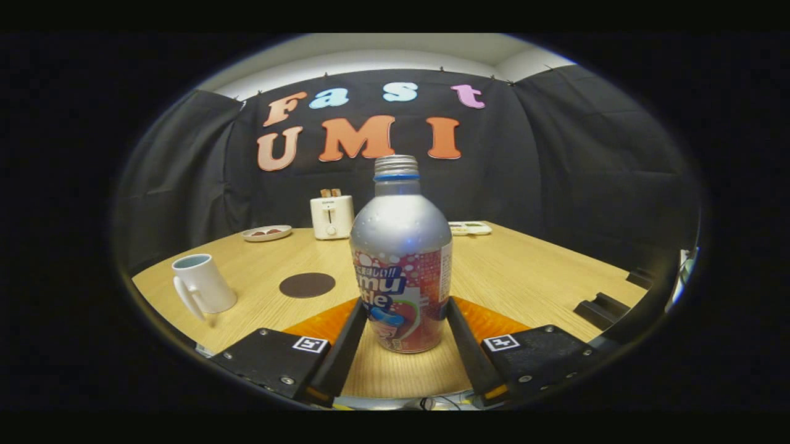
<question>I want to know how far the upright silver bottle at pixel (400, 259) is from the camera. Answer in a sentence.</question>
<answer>It's about 10.6 centimeters away.</answer>
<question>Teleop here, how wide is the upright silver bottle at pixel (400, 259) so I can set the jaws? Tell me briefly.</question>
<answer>About 5.9 centimeters.</answer>
